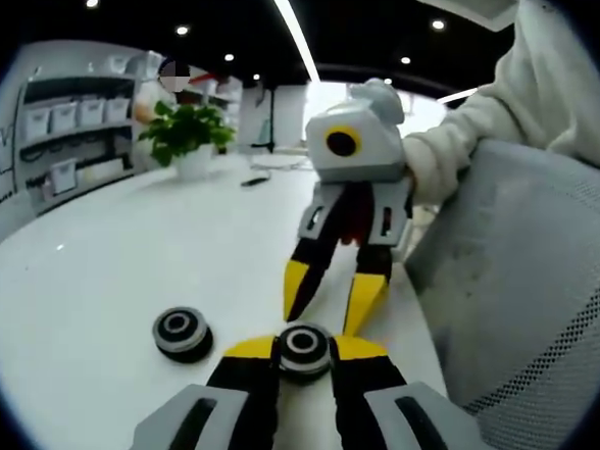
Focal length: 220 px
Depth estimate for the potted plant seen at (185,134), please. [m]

Seen from the camera, the potted plant seen at (185,134) lies at a depth of 0.603 m.

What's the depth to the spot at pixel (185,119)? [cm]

Looking through the camera, the spot at pixel (185,119) is about 58.6 cm away.

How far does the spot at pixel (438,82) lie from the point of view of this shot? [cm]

The spot at pixel (438,82) has a depth from the camera of 317.0 cm.

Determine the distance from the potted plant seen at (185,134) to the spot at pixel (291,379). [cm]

Taking depth into account, the potted plant seen at (185,134) and the spot at pixel (291,379) are 73.6 cm apart.

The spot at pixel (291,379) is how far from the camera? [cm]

The camera is separated from the spot at pixel (291,379) by 10.9 cm.

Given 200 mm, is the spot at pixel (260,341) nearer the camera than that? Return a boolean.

True

